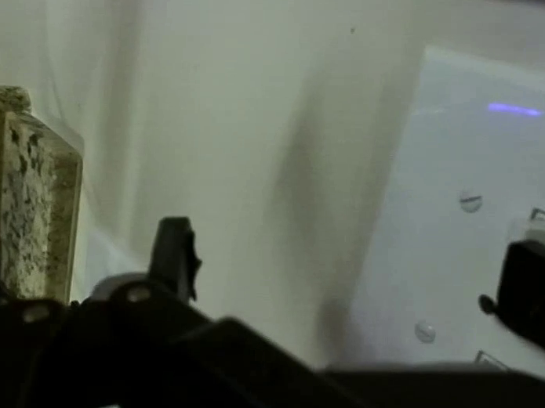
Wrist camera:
* **point (x=535, y=41) camera depth (cm):** 16
* **estimated 3D distance, point (x=56, y=133) to point (x=386, y=402) (cm):** 38
* **excess range of point (x=435, y=99) relative to point (x=289, y=400) (cm):** 10
* **depth reading for point (x=386, y=402) (cm):** 9
* **depth of point (x=56, y=133) (cm):** 41
* **depth at point (x=307, y=299) (cm):** 23
* **point (x=254, y=85) distance from lens (cm):** 25
